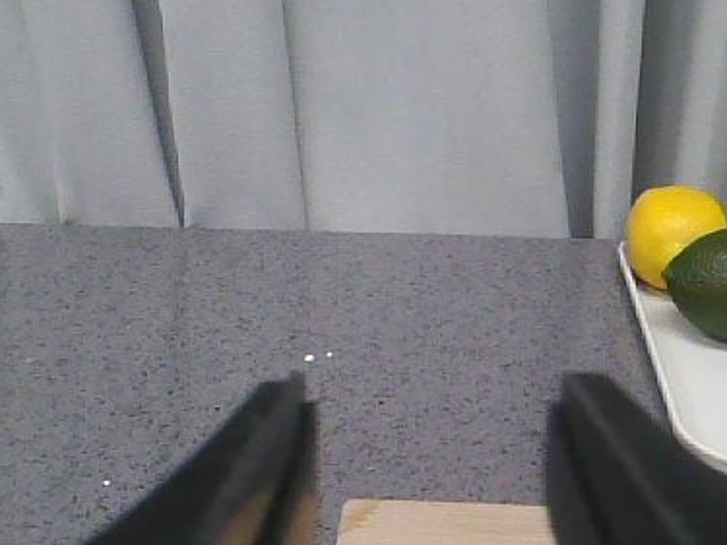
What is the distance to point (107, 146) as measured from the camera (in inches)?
25.73

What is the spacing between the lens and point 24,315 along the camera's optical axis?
56.3cm

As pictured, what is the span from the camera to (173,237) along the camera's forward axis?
0.664 m

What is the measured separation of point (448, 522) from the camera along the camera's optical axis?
370 mm

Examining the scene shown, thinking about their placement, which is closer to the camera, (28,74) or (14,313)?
(14,313)

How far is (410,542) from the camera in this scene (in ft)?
1.182

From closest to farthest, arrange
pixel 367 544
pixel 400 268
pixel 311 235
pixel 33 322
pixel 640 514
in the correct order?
pixel 640 514
pixel 367 544
pixel 33 322
pixel 400 268
pixel 311 235

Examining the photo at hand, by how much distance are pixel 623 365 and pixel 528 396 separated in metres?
0.063

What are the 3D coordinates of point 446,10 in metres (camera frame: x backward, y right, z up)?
(-0.606, 0.054, 0.170)

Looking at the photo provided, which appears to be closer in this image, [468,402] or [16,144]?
[468,402]

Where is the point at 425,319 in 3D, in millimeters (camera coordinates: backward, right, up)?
(-559, 37, -27)

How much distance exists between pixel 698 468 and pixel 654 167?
0.619 meters

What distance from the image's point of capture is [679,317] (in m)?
0.552

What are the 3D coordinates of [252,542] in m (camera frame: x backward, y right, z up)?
(-0.091, -0.010, -0.025)

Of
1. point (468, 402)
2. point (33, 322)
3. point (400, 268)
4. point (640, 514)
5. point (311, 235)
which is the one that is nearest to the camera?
point (640, 514)

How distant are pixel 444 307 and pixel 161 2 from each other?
0.861 feet

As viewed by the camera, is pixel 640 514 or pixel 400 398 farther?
pixel 400 398

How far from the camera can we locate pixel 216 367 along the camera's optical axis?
1.672ft

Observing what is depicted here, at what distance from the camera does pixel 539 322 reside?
55.2cm

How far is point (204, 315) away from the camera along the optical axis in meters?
0.563

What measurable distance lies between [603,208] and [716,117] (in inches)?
3.90

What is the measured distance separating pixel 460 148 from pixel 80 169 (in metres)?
0.260
